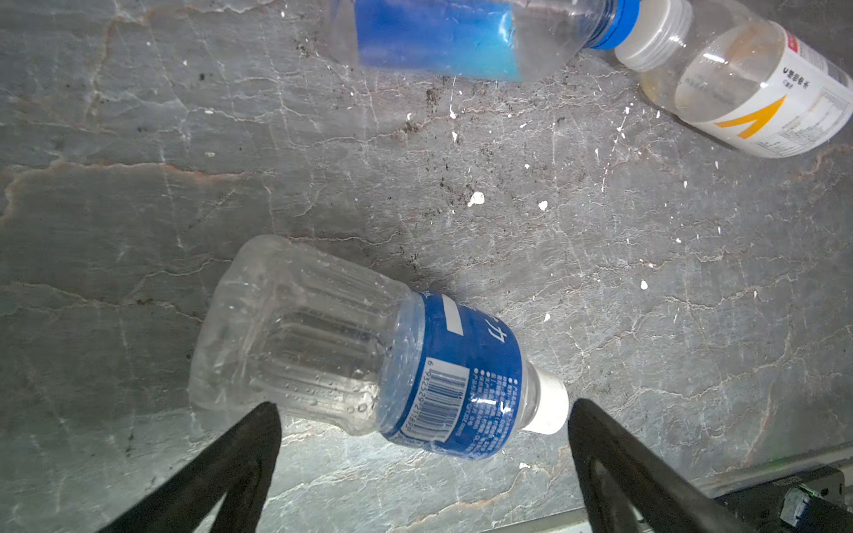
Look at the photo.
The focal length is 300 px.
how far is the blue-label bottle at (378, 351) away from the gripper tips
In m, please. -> 0.028 meters away.
